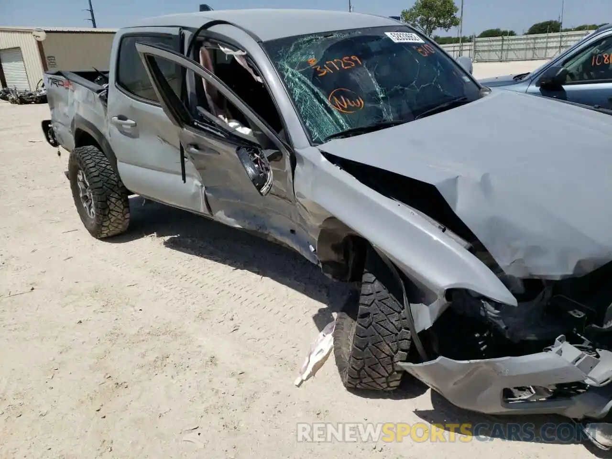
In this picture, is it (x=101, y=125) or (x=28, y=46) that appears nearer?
(x=101, y=125)

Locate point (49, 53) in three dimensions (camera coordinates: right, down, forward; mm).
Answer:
(-12156, -8365, 23922)

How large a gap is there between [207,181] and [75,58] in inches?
979

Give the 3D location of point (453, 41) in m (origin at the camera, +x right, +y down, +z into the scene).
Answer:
(17.64, -22.50, 60.25)

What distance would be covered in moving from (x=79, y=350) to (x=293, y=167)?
1.85 metres

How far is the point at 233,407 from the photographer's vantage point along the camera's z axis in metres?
2.69

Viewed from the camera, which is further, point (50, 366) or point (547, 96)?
point (547, 96)

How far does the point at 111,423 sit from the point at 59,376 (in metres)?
0.61

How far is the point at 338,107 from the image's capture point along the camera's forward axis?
115 inches

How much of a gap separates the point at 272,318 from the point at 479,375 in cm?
171

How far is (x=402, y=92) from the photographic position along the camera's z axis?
3.17 metres

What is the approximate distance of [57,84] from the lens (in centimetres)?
538

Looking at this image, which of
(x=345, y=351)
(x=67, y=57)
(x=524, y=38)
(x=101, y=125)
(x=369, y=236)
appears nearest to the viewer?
(x=369, y=236)

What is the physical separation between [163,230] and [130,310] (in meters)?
1.61

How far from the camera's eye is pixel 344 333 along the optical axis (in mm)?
2924

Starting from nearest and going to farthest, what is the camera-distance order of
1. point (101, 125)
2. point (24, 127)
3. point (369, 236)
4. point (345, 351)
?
point (369, 236), point (345, 351), point (101, 125), point (24, 127)

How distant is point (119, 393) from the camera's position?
2844 millimetres

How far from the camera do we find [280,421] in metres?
2.58

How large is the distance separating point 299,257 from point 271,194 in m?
1.21

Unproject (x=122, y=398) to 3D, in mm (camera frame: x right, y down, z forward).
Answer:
(-1025, 942, 2809)

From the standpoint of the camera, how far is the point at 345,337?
2904mm

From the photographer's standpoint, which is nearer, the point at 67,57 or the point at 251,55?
the point at 251,55

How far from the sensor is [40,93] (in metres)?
20.6
